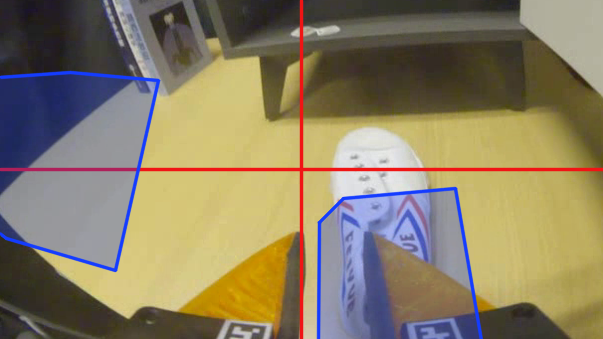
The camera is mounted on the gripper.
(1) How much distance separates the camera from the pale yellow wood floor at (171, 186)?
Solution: 16 inches.
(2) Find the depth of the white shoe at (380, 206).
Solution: 9 inches.
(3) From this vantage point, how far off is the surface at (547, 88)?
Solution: 14 inches.
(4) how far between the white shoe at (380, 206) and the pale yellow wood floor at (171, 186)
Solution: 11 inches.
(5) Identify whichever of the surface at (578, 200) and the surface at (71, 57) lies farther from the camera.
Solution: The surface at (71, 57).
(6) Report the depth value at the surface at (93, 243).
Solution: 14 inches.
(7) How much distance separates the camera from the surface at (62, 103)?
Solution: 27 inches.
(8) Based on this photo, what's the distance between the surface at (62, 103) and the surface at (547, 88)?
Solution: 41 inches.
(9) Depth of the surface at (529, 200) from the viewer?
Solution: 10 inches.
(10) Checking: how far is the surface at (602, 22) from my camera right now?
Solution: 5 inches.
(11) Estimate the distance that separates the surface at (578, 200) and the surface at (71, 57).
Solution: 41 inches.
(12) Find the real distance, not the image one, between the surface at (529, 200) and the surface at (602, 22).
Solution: 8 inches.
